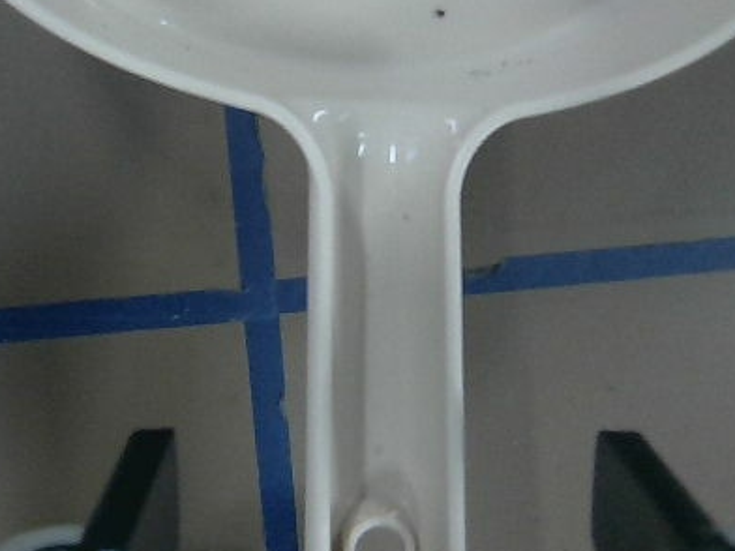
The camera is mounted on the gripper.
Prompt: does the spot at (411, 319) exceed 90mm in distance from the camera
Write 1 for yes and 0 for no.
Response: 1

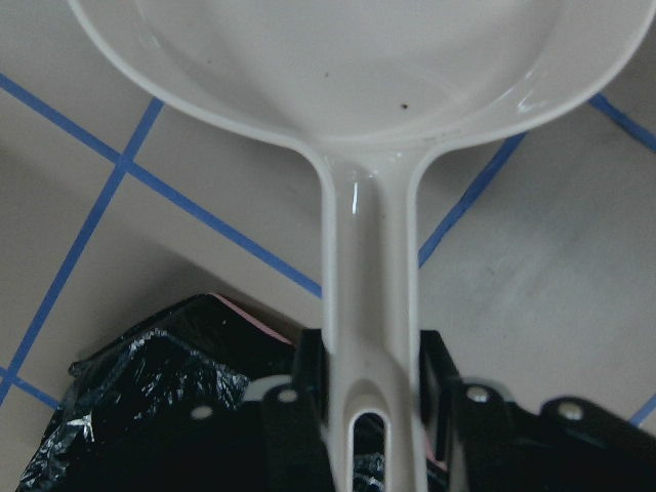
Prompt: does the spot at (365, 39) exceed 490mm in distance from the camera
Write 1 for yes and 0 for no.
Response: 0

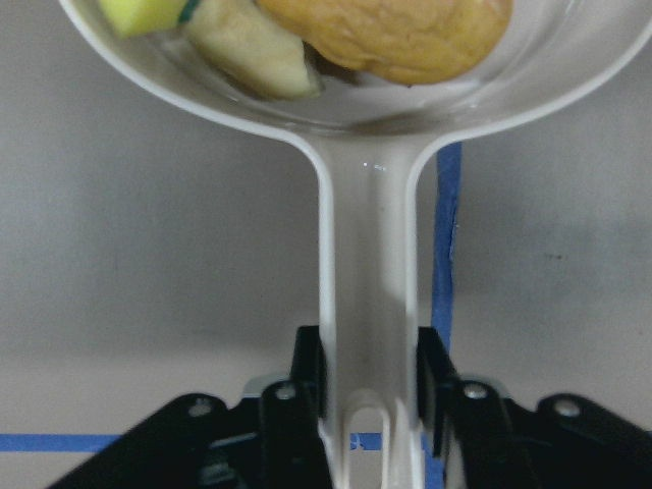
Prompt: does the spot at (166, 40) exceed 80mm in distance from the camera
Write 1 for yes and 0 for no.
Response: 1

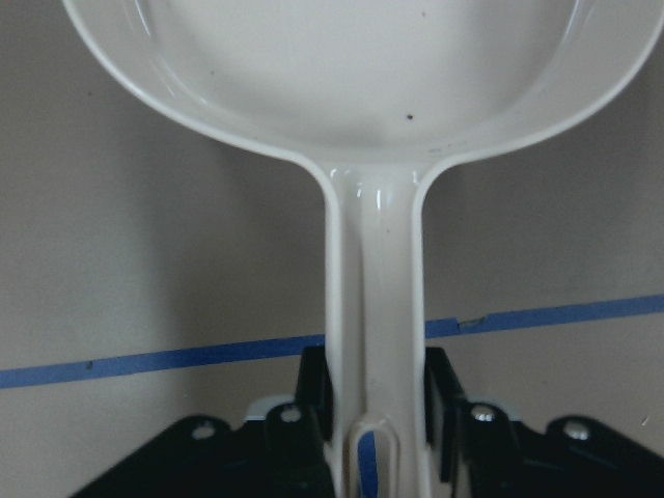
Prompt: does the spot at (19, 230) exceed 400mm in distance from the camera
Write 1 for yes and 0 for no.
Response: 0

